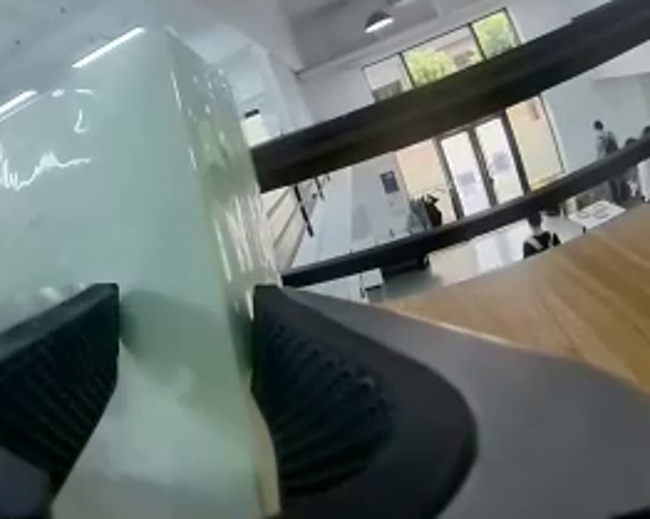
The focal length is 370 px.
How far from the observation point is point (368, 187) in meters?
8.251

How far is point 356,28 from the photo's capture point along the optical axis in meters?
6.343

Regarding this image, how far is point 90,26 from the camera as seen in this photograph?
3941 mm

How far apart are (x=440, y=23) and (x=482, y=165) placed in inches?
121.06

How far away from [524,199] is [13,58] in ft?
21.172

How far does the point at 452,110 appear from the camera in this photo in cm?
59.5

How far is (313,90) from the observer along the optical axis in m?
6.941

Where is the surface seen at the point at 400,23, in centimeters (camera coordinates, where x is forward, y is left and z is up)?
(618.6, -166.2, 407.5)

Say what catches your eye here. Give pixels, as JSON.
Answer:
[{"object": "slab", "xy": [155, 291]}]

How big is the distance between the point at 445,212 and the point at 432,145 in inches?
56.37

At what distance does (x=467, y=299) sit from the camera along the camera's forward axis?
539 millimetres

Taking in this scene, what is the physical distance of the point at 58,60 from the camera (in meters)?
4.345

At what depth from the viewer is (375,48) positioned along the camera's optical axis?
645.3 centimetres

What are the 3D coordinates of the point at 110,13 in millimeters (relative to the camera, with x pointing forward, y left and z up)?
(3881, 2929, 3366)

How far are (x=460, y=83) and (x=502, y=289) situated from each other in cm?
31.3
